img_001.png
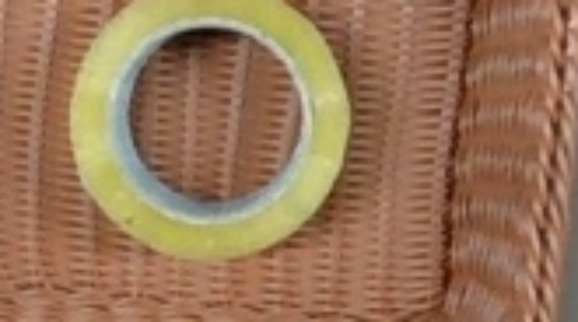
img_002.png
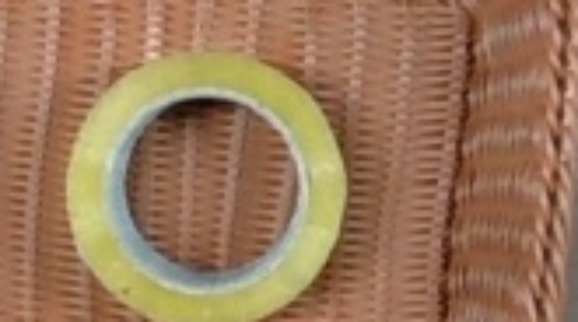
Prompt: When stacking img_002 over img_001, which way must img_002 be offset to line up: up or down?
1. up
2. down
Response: 1

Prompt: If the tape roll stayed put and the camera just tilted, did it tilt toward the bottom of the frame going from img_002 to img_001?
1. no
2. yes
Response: 2

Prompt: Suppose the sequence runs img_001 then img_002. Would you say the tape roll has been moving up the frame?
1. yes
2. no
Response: 2

